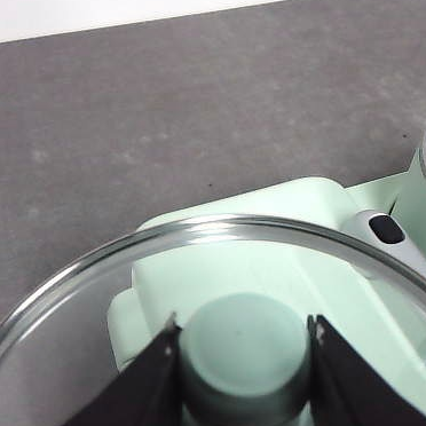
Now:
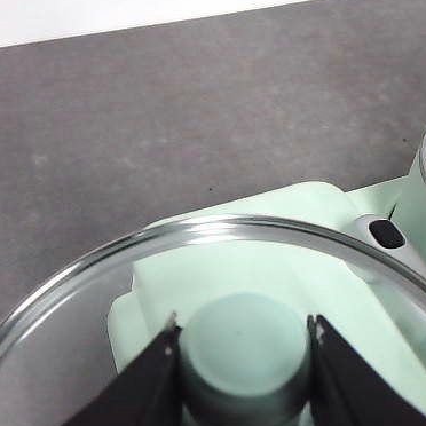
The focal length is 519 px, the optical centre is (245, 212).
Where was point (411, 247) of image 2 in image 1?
[411, 243]
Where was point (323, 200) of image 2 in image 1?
[323, 196]
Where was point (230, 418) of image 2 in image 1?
moved
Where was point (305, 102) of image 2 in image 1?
[305, 98]
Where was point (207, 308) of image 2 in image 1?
moved
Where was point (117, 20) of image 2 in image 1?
[117, 15]
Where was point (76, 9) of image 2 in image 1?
[75, 4]
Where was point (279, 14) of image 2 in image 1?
[280, 10]
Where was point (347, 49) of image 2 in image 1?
[347, 45]
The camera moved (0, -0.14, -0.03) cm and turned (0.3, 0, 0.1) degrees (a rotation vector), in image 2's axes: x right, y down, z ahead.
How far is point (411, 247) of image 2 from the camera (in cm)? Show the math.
In image 1: (411, 243)
Lens distortion: small
Corrected for the turn = (411, 243) rotated by (-0.3, 0, -0.1) degrees = (411, 245)
Shift in y = 245 - 247 = -2 px, too small to triangulate
Estimated depth ≈ 31.2 cm
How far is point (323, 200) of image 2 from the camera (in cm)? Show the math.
In image 1: (323, 196)
Lens distortion: small
Corrected for the turn = (323, 196) rotated by (-0.3, 0, -0.1) degrees = (323, 199)
Shift in y = 199 - 200 = -1 px, too small to triangulate
Estimated depth ≈ 37.8 cm
